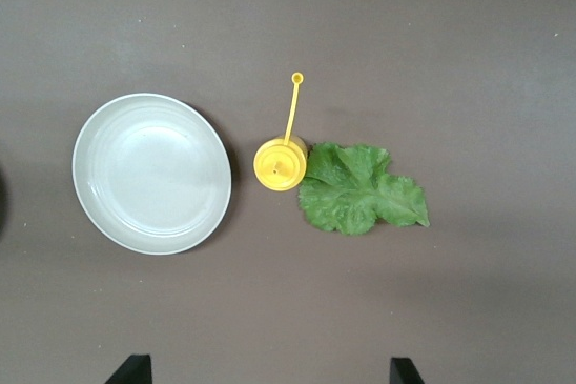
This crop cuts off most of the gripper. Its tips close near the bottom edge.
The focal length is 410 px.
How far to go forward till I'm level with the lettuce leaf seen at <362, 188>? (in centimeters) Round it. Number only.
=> 35
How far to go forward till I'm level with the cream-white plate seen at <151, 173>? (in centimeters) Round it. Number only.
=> 36
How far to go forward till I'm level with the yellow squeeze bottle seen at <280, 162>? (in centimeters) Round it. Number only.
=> 20
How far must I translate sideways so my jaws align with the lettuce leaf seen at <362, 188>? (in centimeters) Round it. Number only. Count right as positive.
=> 9
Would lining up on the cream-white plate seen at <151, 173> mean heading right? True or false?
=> False
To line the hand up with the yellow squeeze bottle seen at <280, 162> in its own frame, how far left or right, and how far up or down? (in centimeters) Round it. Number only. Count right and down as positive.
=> [-1, -9]
